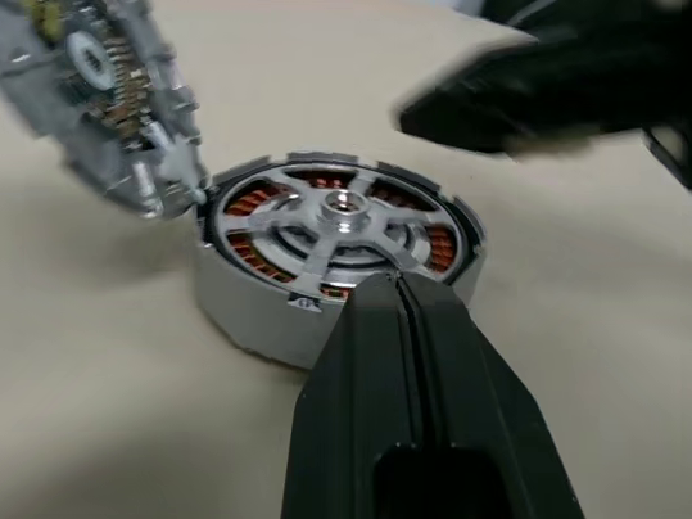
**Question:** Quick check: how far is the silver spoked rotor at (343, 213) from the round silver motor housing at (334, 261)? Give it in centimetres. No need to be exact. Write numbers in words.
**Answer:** Two centimetres

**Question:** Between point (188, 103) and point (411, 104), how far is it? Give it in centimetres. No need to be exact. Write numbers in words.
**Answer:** Eight centimetres

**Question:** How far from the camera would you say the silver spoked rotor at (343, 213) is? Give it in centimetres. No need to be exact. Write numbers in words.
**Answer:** Sixteen centimetres

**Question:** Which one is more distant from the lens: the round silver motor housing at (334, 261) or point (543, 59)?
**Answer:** The round silver motor housing at (334, 261)

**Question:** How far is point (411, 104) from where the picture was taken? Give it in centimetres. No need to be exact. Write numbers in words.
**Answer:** Fourteen centimetres

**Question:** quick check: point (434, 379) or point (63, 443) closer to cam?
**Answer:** Point (434, 379)

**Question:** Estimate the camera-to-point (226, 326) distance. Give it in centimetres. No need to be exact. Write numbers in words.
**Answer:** Fifteen centimetres

